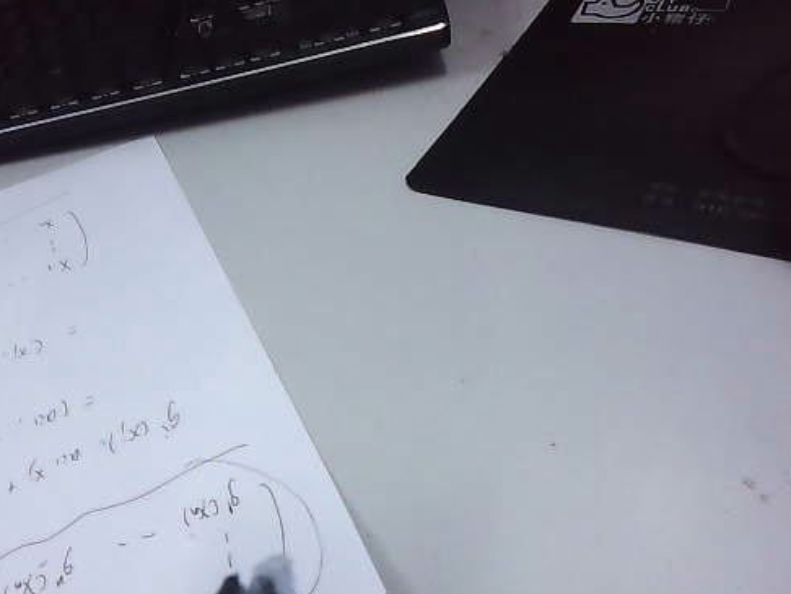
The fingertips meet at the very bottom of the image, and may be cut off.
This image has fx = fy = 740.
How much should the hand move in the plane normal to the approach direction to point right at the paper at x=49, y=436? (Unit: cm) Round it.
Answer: left 9 cm and down 10 cm
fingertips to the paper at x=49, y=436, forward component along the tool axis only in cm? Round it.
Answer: around 13 cm
